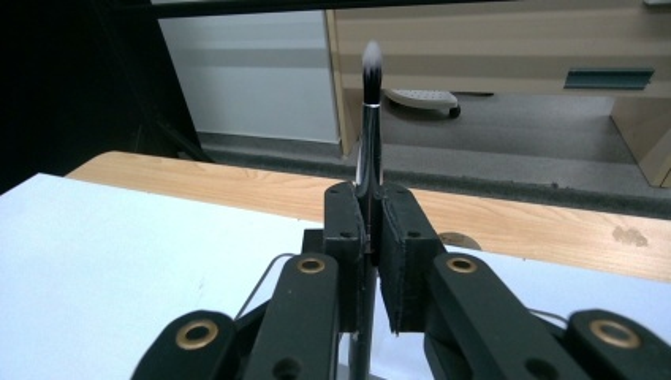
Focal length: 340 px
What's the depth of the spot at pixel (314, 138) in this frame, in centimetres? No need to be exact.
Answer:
156 cm.
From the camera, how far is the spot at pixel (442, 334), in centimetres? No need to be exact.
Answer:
Close to 7 cm.
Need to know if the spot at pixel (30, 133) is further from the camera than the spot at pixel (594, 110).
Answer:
No.
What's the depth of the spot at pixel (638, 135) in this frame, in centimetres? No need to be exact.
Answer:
128 cm, roughly.
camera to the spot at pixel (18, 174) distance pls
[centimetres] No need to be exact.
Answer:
Around 113 cm.
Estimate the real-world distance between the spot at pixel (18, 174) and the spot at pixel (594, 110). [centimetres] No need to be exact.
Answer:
237 cm or so.
